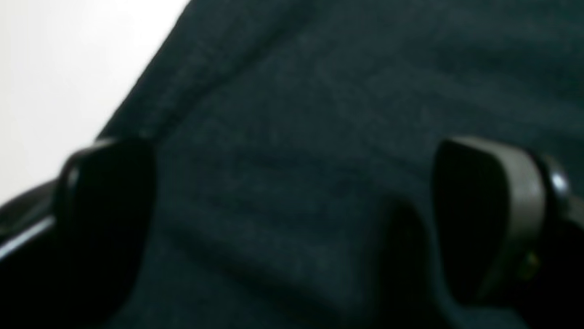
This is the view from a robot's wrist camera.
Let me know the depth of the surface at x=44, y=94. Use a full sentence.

The distance from the camera to the surface at x=44, y=94 is 11.4 cm.

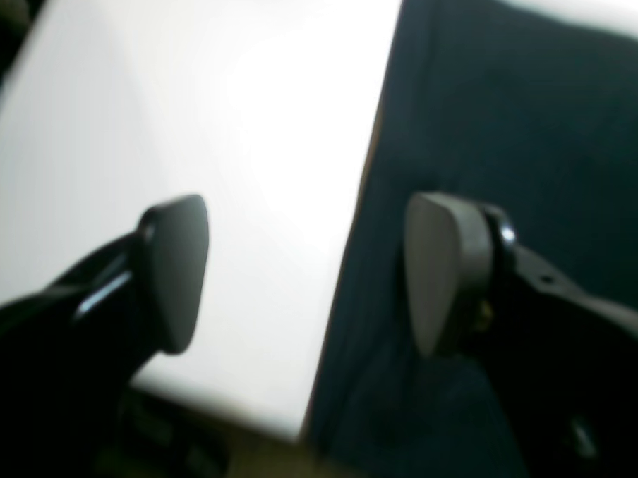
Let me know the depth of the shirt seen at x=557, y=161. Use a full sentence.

The distance from the camera to the shirt seen at x=557, y=161 is 27.0 cm.

